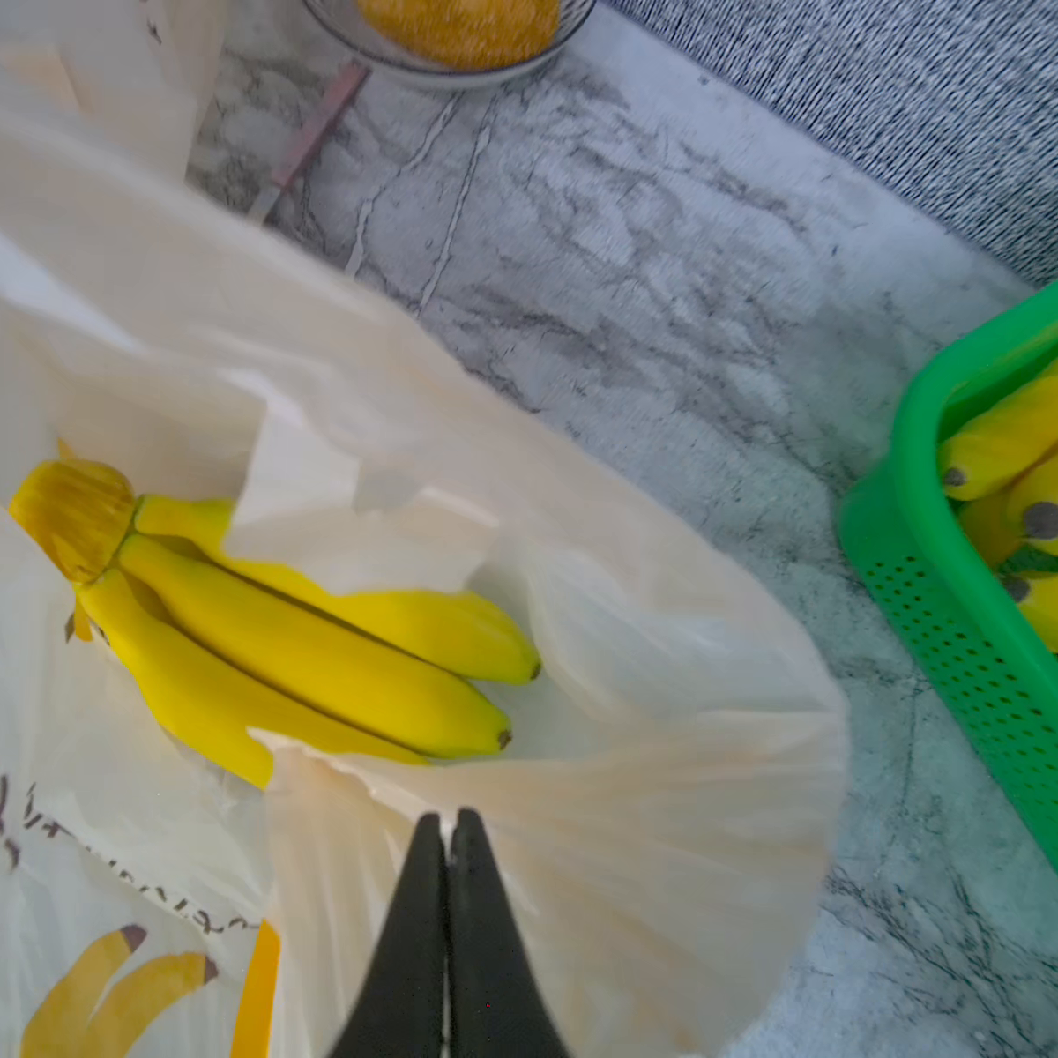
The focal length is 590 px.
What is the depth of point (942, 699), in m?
0.306
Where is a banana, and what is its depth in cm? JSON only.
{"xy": [385, 692], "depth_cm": 21.2}
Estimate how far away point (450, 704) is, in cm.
20.8
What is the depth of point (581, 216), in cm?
38.8
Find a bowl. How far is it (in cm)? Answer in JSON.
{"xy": [444, 75], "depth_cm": 38.4}
